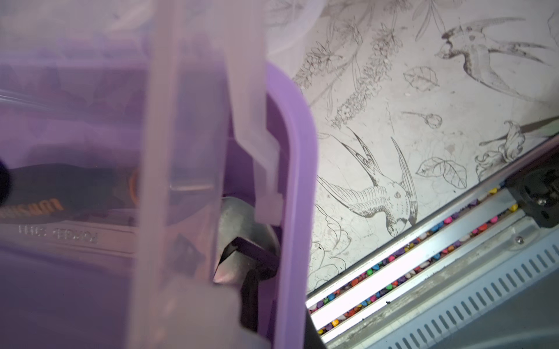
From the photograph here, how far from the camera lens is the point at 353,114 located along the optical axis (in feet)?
0.942

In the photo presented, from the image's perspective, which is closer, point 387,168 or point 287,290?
point 287,290

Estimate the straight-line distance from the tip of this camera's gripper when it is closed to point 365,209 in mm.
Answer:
229

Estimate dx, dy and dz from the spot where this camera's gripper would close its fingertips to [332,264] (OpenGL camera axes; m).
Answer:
(0.086, -0.075, -0.186)

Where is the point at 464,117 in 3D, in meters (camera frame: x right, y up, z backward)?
(0.271, 0.071, -0.275)

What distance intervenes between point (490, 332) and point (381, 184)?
0.227 metres

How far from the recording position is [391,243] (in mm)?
277

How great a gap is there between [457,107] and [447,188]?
109mm

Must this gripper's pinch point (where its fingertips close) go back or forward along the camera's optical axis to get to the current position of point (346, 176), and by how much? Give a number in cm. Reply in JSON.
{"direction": "forward", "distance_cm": 18.9}

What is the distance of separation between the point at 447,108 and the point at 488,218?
0.499 feet

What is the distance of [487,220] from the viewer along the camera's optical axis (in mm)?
267

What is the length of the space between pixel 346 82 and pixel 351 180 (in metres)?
0.136

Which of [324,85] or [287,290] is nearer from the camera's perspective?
[287,290]

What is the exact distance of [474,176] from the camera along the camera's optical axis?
0.888 feet

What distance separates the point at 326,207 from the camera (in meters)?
0.285

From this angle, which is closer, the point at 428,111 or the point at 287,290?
the point at 287,290

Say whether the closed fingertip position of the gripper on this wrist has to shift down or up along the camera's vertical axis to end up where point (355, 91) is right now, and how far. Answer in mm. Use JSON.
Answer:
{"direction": "up", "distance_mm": 161}

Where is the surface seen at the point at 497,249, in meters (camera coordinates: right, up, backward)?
(0.301, -0.097, -0.260)

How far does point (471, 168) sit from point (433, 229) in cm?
9.6

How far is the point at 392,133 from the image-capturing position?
0.924 ft

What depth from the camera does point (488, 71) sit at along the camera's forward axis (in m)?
0.275

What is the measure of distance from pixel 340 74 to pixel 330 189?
0.160m

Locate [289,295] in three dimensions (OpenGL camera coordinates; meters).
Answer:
(0.006, -0.038, -0.064)

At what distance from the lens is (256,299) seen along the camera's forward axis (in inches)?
2.98

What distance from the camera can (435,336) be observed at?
0.265 meters
